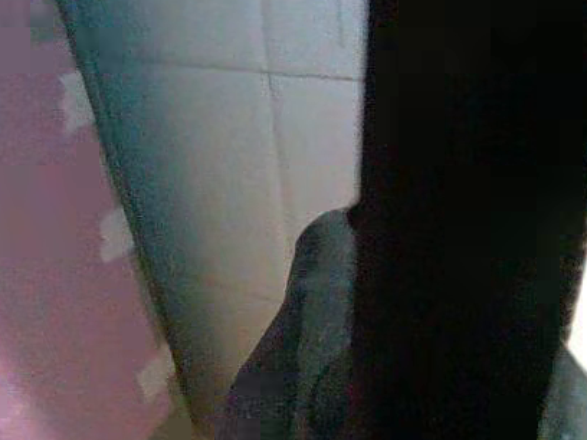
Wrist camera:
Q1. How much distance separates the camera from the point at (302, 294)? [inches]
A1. 3.0 in

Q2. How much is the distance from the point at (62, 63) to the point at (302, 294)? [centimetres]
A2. 38.6 cm

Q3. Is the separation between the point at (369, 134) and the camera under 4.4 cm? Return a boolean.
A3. false

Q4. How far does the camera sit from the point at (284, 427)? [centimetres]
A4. 6.1 cm

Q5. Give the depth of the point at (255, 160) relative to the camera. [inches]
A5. 19.2 in

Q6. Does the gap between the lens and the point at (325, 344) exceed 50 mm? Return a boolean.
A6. true

